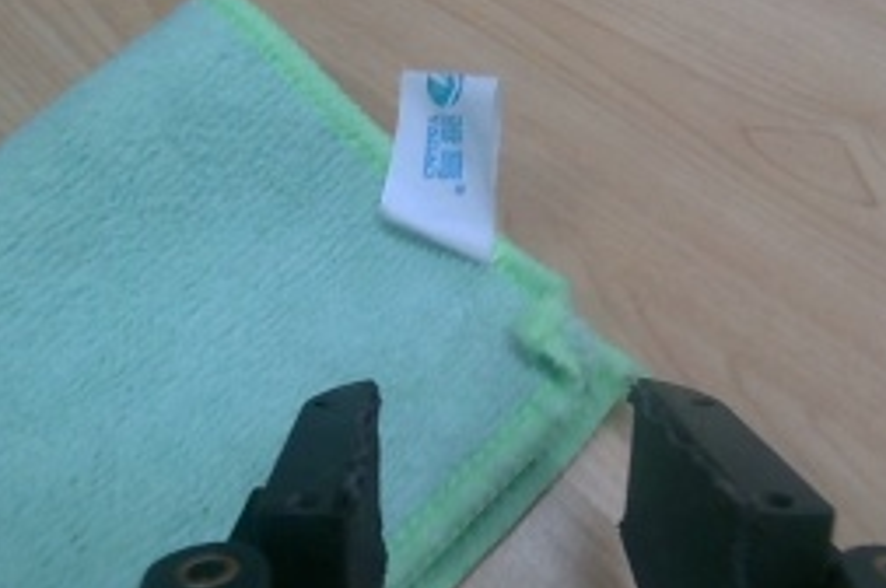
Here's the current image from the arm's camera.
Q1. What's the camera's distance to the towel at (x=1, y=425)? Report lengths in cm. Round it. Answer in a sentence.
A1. Looking through the camera, the towel at (x=1, y=425) is about 13 cm away.

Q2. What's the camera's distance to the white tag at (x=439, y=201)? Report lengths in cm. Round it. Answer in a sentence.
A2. Looking through the camera, the white tag at (x=439, y=201) is about 14 cm away.

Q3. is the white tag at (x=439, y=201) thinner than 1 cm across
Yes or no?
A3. No

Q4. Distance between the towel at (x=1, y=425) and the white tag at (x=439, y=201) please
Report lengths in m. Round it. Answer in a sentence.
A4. Taking depth into account, the towel at (x=1, y=425) and the white tag at (x=439, y=201) are 0.09 m apart.

